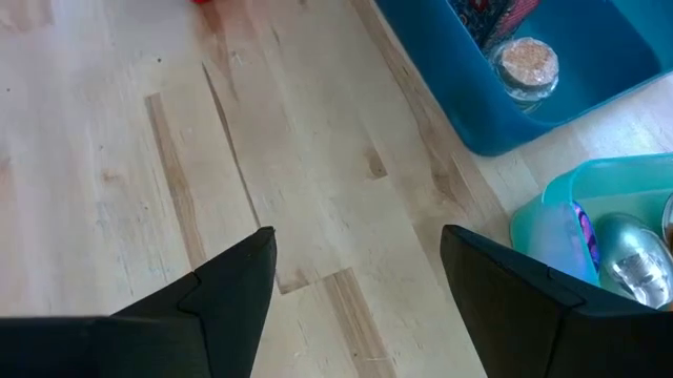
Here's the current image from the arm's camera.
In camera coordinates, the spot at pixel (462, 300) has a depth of 9.4 cm.
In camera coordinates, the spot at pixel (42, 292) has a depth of 19.4 cm.
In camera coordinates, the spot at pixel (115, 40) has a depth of 24.1 cm.
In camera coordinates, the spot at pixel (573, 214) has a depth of 14.9 cm.
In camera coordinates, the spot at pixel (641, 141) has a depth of 23.1 cm.
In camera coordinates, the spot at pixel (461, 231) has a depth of 10.0 cm.
